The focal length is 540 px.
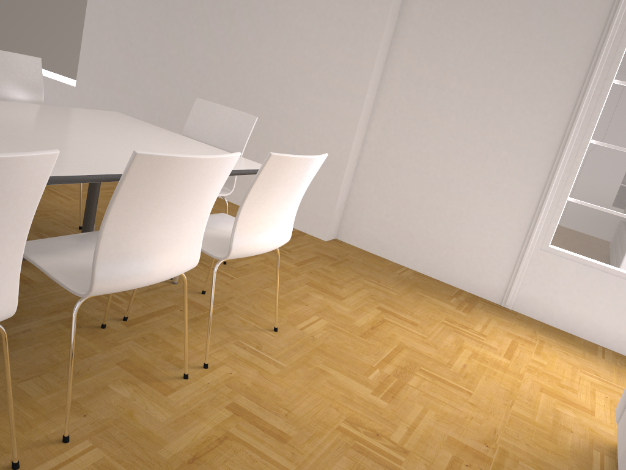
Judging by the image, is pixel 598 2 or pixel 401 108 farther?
pixel 401 108

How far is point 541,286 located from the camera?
3870 mm

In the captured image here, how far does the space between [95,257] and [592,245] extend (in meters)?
3.35

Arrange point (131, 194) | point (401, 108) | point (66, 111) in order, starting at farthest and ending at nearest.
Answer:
point (401, 108), point (66, 111), point (131, 194)

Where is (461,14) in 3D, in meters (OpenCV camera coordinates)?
(1.08, -1.52, 3.93)

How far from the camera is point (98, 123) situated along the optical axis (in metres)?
2.82

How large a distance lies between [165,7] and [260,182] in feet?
11.9

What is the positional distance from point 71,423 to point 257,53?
352cm

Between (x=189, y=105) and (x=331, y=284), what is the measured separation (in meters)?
2.42

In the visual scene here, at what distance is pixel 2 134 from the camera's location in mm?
2091

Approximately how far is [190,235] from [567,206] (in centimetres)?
292

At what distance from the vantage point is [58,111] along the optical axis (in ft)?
9.40

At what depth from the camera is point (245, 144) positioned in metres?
3.20

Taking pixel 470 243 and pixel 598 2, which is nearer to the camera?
pixel 598 2

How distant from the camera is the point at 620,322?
366cm

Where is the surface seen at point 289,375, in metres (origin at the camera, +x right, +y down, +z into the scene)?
(-0.10, 0.65, 2.34)

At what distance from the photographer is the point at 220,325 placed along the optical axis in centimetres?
261

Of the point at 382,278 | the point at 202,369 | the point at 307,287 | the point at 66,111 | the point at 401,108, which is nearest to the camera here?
the point at 202,369

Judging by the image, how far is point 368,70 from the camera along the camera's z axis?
13.5ft

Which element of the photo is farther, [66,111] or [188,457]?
[66,111]

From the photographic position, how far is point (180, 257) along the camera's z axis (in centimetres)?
184

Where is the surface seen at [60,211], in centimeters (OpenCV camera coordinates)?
(-165, -8, 354)

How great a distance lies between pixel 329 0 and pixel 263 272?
2.23 metres
